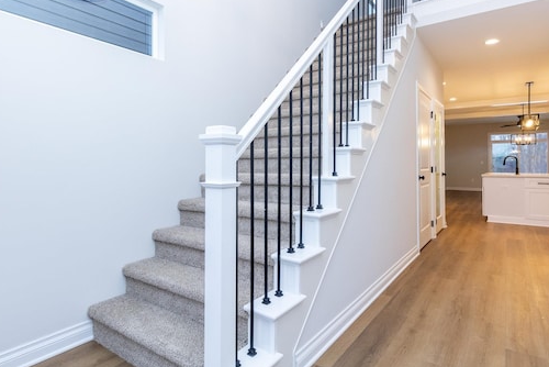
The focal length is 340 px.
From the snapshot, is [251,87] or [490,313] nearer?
[490,313]

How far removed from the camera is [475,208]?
7997mm

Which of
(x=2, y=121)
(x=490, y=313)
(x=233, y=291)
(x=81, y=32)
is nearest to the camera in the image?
(x=233, y=291)

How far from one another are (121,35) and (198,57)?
2.08 ft

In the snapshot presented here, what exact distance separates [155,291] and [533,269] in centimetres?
347

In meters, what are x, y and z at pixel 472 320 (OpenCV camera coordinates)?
(1.30, 0.90, 2.33)

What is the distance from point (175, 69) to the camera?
2.50 m

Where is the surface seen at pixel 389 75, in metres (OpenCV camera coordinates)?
(0.97, -0.92, 2.86)

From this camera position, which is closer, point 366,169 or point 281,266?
point 281,266

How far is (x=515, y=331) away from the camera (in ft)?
7.18

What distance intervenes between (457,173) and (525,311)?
457 inches

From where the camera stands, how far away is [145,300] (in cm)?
212

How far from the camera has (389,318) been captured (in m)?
2.37

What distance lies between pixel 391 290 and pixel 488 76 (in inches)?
177

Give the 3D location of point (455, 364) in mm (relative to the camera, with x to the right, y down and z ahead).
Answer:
(938, 936, 1850)

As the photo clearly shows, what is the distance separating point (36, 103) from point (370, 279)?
8.09 feet

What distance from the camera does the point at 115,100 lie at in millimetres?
2127

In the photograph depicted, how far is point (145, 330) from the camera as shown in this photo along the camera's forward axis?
1.78 meters

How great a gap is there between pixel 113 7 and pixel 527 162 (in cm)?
1373

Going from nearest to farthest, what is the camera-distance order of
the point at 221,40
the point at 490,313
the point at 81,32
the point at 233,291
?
the point at 233,291 → the point at 81,32 → the point at 490,313 → the point at 221,40

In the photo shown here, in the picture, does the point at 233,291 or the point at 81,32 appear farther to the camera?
the point at 81,32

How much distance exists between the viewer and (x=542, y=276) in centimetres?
320

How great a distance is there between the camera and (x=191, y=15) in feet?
8.60
